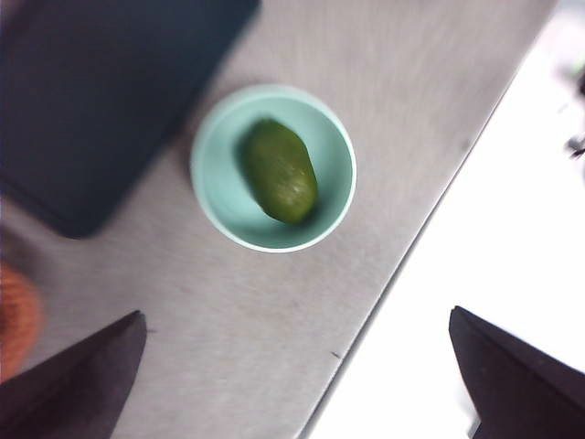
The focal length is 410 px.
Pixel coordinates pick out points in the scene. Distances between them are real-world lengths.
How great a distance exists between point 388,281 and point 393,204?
69mm

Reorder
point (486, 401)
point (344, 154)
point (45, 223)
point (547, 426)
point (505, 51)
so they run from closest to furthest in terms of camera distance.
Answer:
point (547, 426)
point (486, 401)
point (344, 154)
point (45, 223)
point (505, 51)

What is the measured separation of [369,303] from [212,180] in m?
0.17

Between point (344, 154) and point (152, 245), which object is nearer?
point (344, 154)

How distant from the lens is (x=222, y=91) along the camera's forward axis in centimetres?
36.1

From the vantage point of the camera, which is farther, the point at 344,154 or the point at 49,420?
the point at 344,154

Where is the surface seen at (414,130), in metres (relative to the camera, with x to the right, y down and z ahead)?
(0.104, -0.081, 0.376)

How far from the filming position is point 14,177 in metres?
0.34

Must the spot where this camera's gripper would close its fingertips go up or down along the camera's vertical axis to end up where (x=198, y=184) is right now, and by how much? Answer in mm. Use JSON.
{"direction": "up", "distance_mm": 56}

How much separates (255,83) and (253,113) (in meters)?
0.05

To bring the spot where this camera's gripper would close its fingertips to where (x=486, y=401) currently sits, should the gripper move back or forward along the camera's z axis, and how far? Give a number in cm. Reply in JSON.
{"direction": "back", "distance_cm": 2.2}

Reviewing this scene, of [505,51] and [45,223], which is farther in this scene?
[505,51]

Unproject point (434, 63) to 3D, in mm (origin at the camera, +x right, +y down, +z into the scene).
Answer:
(123, -141, 378)

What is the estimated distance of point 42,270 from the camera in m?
0.34

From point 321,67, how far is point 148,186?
0.18 metres

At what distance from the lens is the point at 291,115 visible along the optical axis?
1.090 ft

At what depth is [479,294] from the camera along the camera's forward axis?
0.38 meters

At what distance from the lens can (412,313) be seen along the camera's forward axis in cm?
37.2

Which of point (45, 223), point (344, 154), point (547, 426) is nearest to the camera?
point (547, 426)

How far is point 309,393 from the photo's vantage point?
36.0 cm

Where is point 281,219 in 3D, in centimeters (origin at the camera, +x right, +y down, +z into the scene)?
(-1.4, -0.1, 32.7)

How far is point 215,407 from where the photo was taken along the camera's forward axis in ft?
1.16

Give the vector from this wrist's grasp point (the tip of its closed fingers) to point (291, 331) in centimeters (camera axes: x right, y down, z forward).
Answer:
(-0.8, 6.8, 23.8)

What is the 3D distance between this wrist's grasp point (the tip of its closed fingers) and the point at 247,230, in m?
0.21

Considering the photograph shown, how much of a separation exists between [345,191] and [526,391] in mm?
237

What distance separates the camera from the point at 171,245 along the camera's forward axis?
0.35 meters

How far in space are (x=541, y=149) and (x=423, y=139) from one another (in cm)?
11.1
